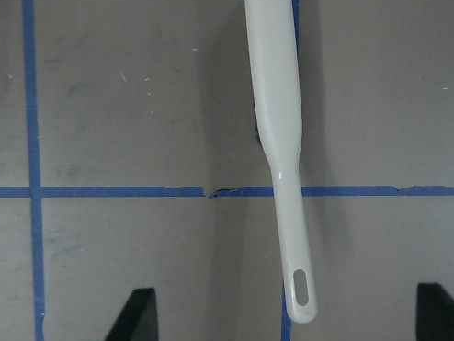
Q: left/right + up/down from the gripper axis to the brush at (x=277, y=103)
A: right 0.7 cm, up 6.9 cm
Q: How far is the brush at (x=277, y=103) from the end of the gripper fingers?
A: approximately 21.3 cm
